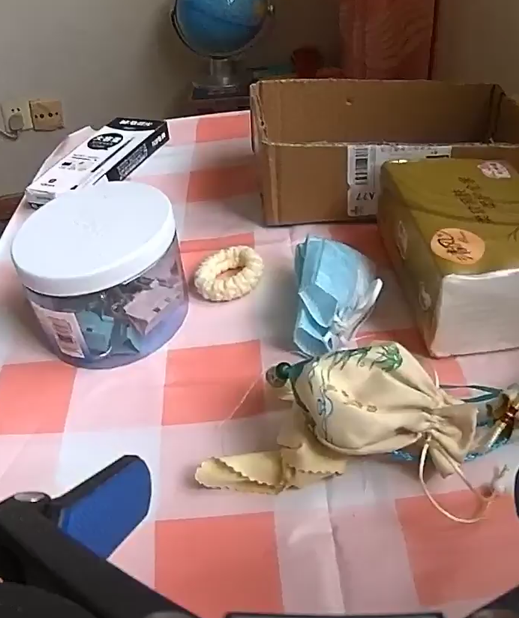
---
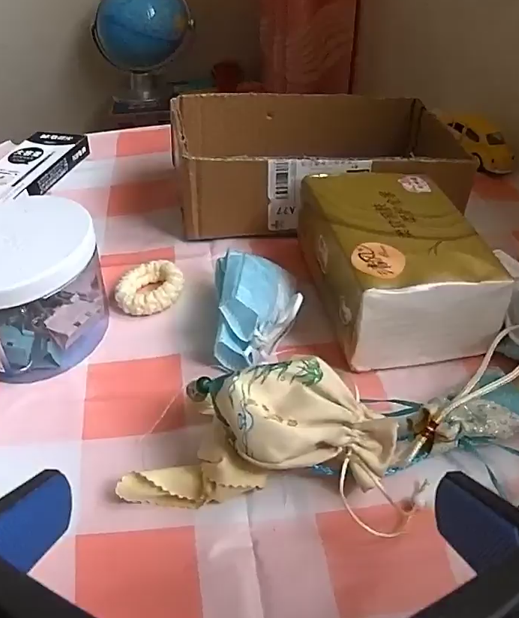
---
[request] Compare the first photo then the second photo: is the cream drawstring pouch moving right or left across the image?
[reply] Left
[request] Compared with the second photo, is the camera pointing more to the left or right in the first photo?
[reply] Left
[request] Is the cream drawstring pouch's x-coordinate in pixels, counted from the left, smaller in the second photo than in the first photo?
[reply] Yes
